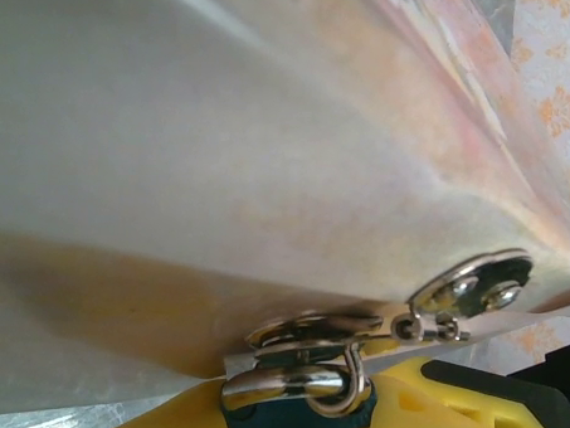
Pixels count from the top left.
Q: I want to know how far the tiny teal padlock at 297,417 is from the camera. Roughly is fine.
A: about 8 cm
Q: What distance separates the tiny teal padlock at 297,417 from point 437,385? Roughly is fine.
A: about 5 cm
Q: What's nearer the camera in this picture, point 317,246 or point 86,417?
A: point 317,246
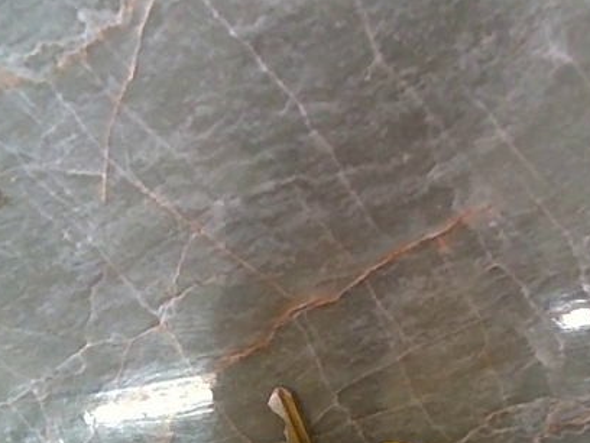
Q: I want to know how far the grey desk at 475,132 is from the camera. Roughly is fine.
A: about 7 cm
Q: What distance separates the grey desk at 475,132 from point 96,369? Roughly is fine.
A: about 7 cm
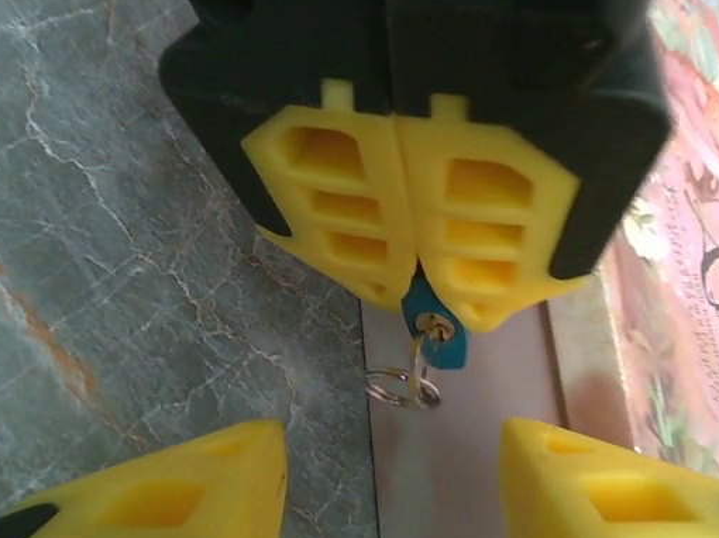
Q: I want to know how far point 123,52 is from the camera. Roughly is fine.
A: about 15 cm
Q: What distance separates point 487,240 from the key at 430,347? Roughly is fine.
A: about 4 cm
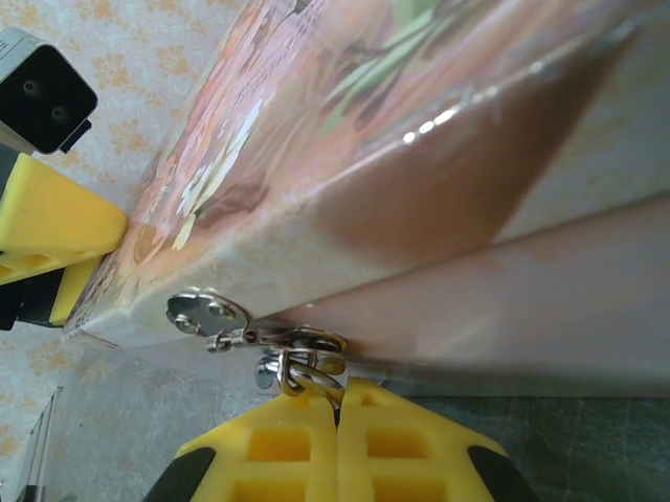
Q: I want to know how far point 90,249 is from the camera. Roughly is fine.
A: about 14 cm
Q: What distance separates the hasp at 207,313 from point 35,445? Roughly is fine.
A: about 67 cm
